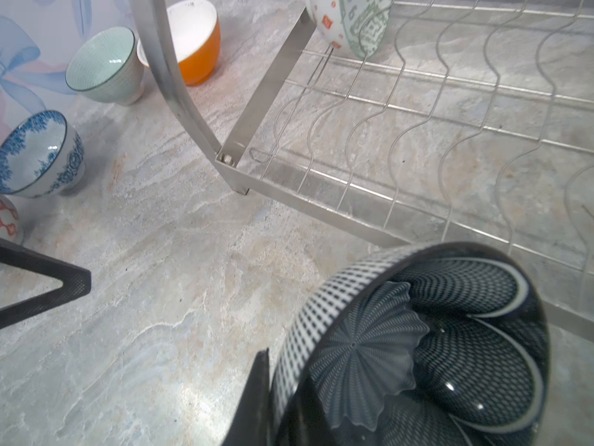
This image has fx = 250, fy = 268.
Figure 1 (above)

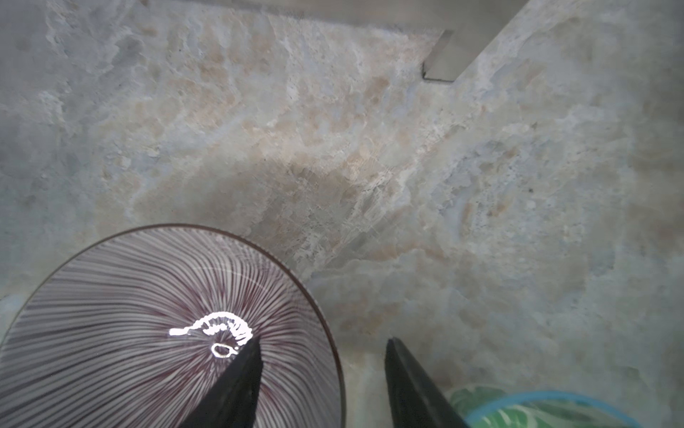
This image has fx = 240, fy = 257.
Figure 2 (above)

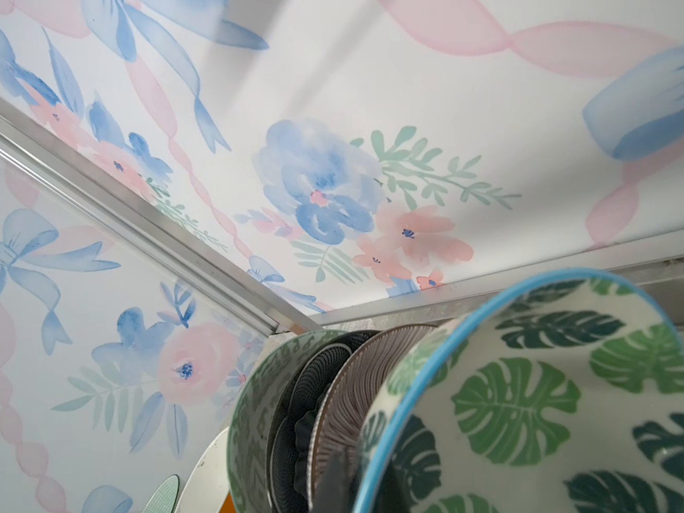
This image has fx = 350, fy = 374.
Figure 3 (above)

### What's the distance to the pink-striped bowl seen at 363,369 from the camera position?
approximately 6 in

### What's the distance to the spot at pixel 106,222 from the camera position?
approximately 24 in

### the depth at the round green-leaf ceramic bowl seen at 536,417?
approximately 4 in

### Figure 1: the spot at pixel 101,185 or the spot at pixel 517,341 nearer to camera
the spot at pixel 517,341

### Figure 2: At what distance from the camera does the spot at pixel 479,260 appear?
approximately 6 in

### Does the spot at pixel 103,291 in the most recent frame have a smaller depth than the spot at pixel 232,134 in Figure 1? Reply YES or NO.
NO

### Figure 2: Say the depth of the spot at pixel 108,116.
approximately 5 in

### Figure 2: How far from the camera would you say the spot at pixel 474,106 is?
approximately 6 in

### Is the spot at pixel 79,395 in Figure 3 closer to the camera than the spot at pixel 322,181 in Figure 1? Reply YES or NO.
NO

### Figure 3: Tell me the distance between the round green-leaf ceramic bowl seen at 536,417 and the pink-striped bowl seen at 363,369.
approximately 3 in

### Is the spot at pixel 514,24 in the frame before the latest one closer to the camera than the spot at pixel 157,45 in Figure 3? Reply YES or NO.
YES

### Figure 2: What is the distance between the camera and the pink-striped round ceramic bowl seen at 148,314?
approximately 4 in

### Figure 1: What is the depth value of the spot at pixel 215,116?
approximately 13 in

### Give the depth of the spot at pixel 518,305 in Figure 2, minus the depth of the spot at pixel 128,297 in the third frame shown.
-19 in

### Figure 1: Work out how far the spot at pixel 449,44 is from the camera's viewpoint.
approximately 12 in

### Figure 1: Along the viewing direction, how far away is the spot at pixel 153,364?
approximately 9 in

